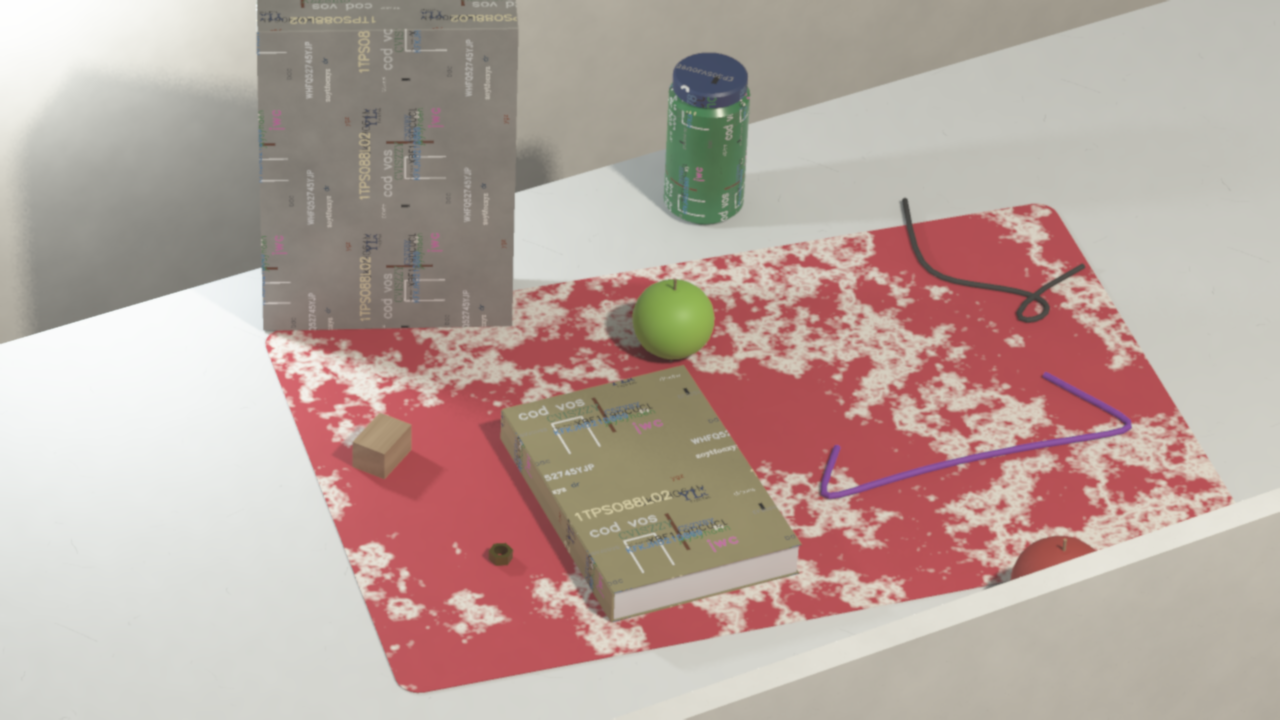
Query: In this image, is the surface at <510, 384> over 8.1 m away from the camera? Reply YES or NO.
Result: NO
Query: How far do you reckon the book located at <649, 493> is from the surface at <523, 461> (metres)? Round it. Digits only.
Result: 0.1
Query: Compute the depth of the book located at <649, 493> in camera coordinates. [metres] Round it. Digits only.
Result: 3.5
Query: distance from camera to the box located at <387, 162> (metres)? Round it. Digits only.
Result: 3.5
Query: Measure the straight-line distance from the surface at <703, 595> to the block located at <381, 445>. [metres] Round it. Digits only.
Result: 0.3
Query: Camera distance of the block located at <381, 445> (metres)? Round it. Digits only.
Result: 3.5
